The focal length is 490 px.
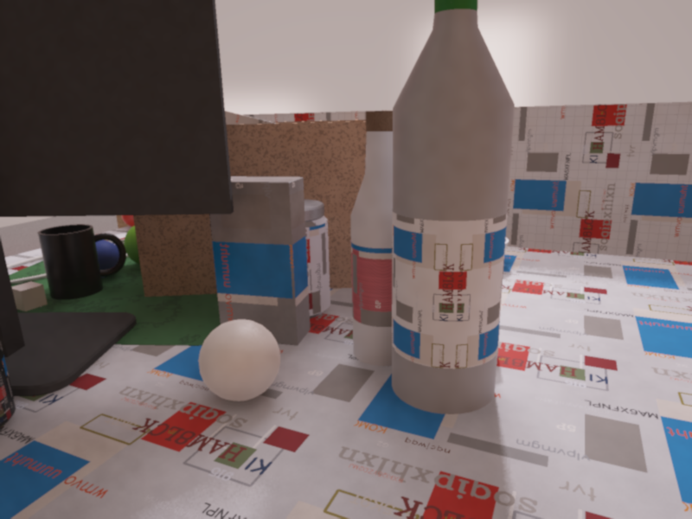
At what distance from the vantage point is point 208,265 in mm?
655

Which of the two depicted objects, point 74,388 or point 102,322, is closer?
point 74,388

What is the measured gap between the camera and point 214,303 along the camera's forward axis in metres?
0.63

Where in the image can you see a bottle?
(374, 246)

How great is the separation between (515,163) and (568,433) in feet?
2.43

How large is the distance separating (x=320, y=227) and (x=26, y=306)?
39.0 centimetres

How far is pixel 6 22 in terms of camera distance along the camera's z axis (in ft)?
1.36

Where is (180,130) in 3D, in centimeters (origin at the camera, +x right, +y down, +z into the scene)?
(-14.7, -11.4, 43.5)

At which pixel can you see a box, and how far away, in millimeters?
(264,257), 490 millimeters

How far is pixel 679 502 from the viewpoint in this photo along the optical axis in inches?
11.64

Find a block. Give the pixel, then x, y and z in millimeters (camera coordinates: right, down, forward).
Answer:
(29,296), at (-399, 46, 620)

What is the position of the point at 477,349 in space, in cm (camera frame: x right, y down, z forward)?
(10.1, 6.9, 37.6)

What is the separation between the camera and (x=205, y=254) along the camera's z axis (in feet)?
2.13

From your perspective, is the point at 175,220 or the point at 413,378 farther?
the point at 175,220

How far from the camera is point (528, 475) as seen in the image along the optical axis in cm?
32.0

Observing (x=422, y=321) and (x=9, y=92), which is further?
(x=9, y=92)

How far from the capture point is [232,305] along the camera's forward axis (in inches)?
20.29

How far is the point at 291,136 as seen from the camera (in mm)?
615

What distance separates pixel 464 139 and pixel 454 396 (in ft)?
0.64

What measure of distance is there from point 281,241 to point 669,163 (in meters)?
0.79
